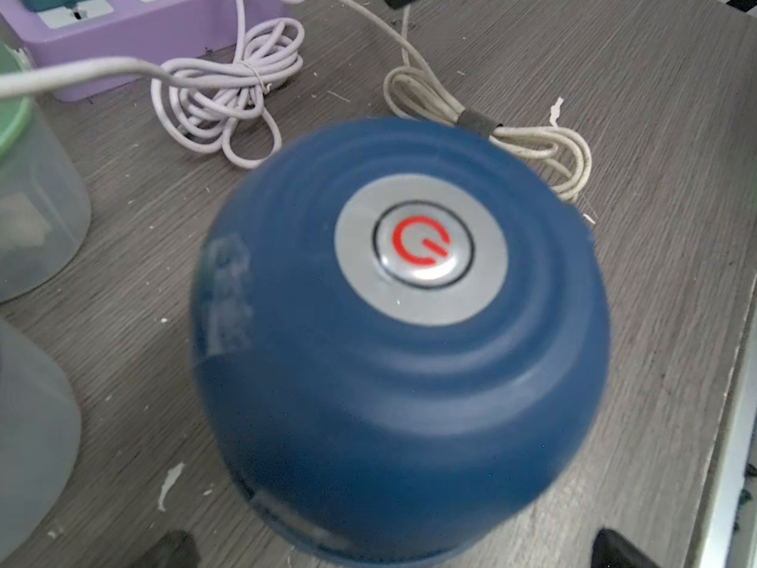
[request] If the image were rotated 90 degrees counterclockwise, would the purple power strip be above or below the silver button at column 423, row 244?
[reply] Below
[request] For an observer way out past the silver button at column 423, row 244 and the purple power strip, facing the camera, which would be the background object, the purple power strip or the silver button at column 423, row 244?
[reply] The silver button
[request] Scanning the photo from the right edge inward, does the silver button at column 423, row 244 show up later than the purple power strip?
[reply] No
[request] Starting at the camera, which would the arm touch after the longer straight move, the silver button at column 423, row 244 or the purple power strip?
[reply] The purple power strip
